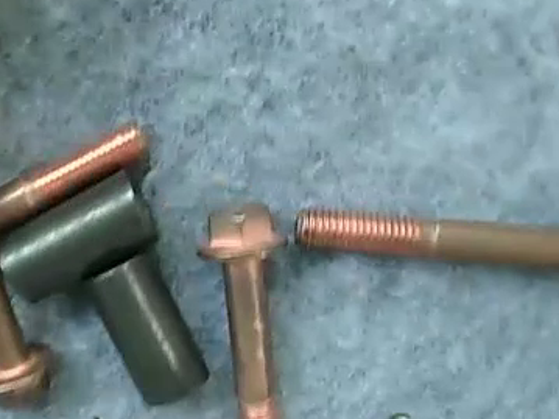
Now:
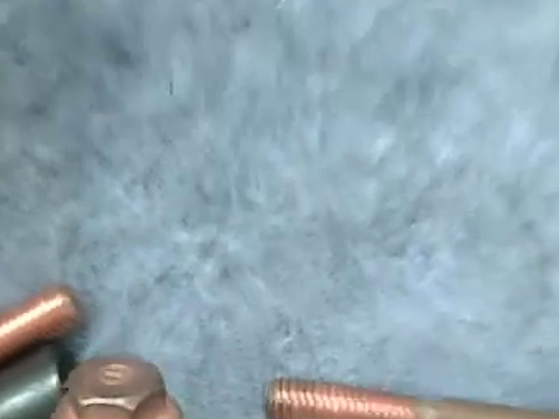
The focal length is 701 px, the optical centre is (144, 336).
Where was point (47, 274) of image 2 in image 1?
[117, 109]
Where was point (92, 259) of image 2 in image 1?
[155, 95]
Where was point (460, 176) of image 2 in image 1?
[463, 19]
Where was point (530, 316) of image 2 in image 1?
[522, 144]
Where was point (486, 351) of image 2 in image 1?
[486, 176]
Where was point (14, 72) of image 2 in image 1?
out of view
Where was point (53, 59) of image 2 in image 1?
out of view
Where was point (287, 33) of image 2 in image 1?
out of view
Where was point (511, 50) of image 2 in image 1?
out of view
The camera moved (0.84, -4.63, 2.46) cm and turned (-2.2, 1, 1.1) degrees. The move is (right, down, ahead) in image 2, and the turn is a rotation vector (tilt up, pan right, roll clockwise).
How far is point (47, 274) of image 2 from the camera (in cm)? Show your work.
In image 1: (117, 109)
Lens distortion: small
Corrected for the turn = (117, 109) rotated by (2.2, -1, -1.1) degrees = (100, 79)
Parallax in y = 79 − 274 = -195 px
Pixels from centre = 79 − 336 = -257 px
Depth = (focal length × move down − pixels from centre × move ahead) ÷ parallax = (701 × (-4.63) − (-257) × 2.46) ÷ (-195) = (-3245.63 − (-632.22)) ÷ (-195) = -2613.41 ÷ (-195) = 13.4 cm
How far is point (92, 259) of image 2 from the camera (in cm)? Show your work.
In image 1: (155, 95)
Lens distortion: small
Corrected for the turn = (155, 95) rotated by (2.2, -1, -1.1) degrees = (138, 64)
Parallax in y = 64 − 259 = -195 px
Pixels from centre = 64 − 336 = -272 px
Depth = (focal length × move down − pixels from centre × move ahead) ÷ parallax = (701 × (-4.63) − (-272) × 2.46) ÷ (-195) = (-3245.63 − (-669.12)) ÷ (-195) = -2576.51 ÷ (-195) = 13.2 cm
